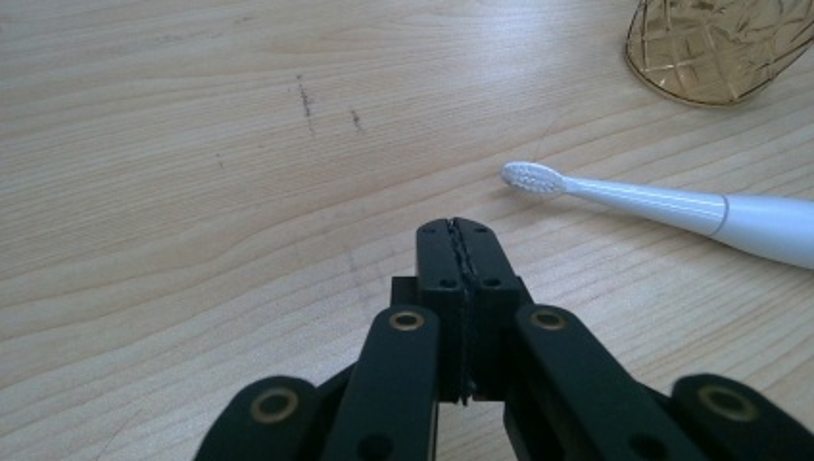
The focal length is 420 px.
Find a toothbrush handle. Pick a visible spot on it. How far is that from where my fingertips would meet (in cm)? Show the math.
Where the fingertips would meet: pixel (444, 254), depth ≈ 11.2 cm
Toothbrush handle: pixel (766, 227), depth ≈ 14.5 cm
Ahead = object depth - fingertip depth = 14.5 - 11.2 = 3.3 cm
Right of the fingertips ≈ 11.7 cm
Down from the fingertips ≈ -0.7 cm
Straight-line distance = sqrt(ahead^2 + right^2 + down^2) = sqrt(3.3^2 + 11.7^2 + (-0.7)^2) = 12.2 cm
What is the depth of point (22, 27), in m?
0.220
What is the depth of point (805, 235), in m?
0.141
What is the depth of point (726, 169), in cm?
18.0
